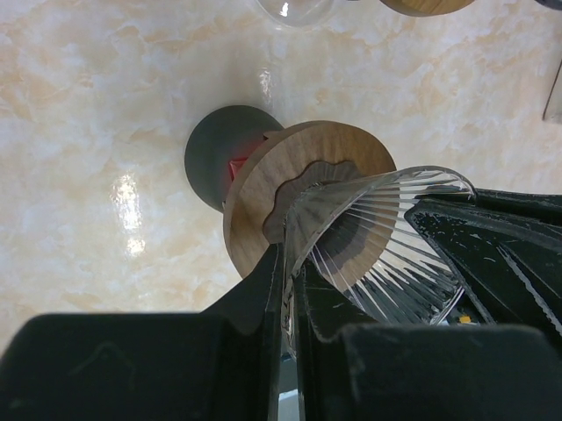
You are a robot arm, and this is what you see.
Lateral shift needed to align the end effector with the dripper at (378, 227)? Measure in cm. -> 4.8 to the right
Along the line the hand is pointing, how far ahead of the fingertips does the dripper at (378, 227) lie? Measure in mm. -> 30
